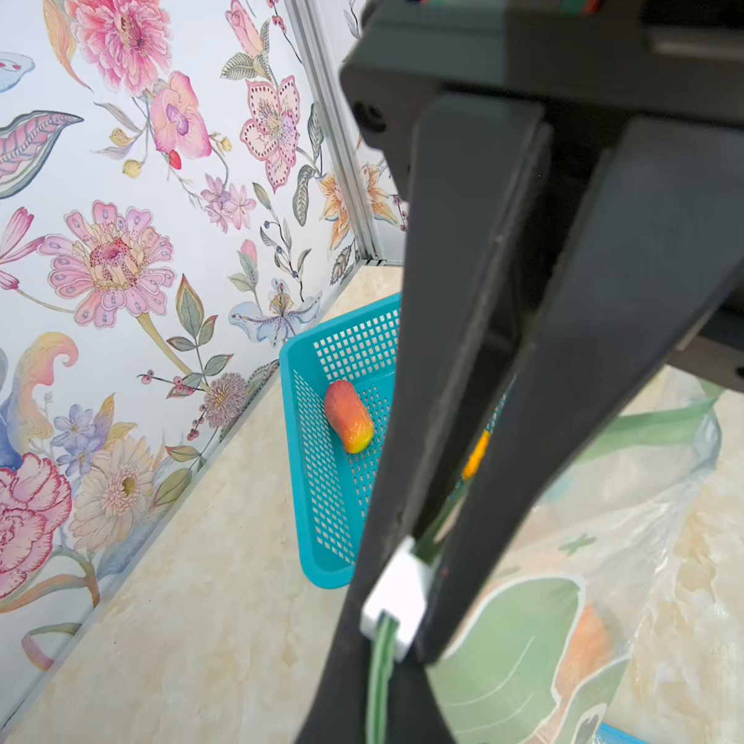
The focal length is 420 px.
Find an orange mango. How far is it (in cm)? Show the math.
Location: (346, 411)
Opposite edges: (330, 385), (366, 447)
Apparent size = √((366 − 330)² + (447 − 385)²) = 72 px
Actual size ≈ 10.2 cm
Distance from the camera = focal length × actual size / apparent size = 420 × 10.2 / 72 = 59.5 cm
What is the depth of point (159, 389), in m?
0.581
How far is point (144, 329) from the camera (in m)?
0.550
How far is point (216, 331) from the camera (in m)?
0.652
